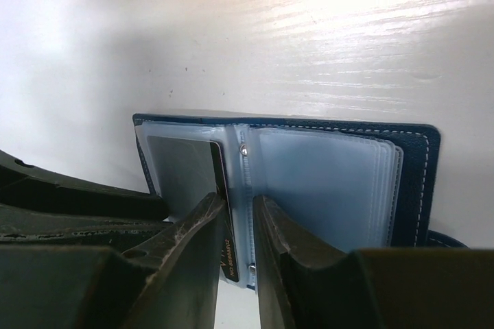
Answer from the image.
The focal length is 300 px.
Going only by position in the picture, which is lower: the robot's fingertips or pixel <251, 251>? Pixel <251, 251>
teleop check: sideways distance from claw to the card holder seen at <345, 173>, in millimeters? 44 mm to the right
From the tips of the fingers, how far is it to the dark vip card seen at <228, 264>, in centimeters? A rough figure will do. Approx. 5 cm
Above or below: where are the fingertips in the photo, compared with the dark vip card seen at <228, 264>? Above
